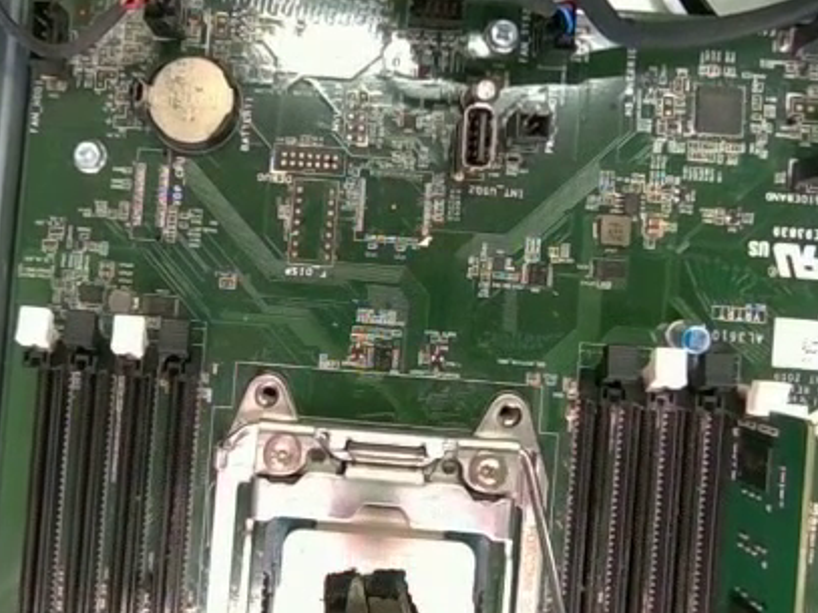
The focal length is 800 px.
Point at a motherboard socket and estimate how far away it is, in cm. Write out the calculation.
Location: (370, 477)
Endpoints: (211, 520), (552, 547)
Size in the image = √((552 − 211)² + (547 − 520)²) = 342 px
True size ≈ 7.8 cm
Depth = focal length × true size ÷ size in the image = 800 × 7.8 ÷ 342 = 18.2 cm
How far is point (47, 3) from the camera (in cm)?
18.0
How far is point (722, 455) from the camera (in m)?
0.18
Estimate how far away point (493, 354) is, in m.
0.18
